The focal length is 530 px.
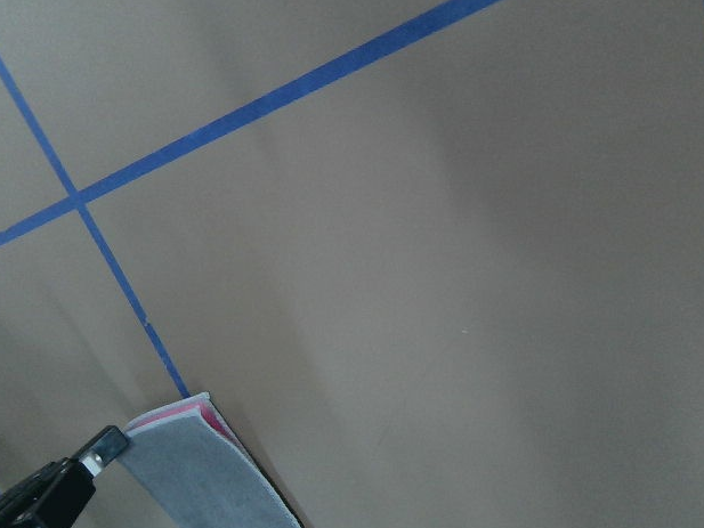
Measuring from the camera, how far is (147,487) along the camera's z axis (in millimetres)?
487

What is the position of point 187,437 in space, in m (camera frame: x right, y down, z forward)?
(-0.134, 0.141, 0.430)

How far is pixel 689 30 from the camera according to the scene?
0.705 ft

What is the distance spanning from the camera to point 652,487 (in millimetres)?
307

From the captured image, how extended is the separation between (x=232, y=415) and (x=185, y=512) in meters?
0.14

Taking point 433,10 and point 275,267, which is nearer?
point 433,10

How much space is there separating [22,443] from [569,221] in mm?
591

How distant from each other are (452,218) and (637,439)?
165 millimetres

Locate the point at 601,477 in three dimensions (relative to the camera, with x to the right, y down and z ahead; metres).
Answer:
(0.150, 0.128, 0.317)

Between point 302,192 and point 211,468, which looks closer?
point 302,192

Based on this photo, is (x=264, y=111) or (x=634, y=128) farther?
(x=264, y=111)

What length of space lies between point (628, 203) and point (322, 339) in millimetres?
200

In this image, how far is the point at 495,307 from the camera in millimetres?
297

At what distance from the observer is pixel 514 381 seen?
1.024ft

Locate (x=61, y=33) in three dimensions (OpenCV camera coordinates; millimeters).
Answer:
(-185, -146, 332)

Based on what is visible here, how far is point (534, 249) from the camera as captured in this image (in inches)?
10.86

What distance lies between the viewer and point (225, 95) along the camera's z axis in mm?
306

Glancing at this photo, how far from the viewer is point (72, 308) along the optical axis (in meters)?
0.44

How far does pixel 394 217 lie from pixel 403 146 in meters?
0.04

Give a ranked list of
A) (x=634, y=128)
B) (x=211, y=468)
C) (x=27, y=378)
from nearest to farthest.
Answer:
1. (x=634, y=128)
2. (x=211, y=468)
3. (x=27, y=378)

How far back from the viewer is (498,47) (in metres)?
0.24

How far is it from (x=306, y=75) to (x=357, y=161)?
53 mm

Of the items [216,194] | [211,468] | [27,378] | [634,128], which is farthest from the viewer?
[27,378]
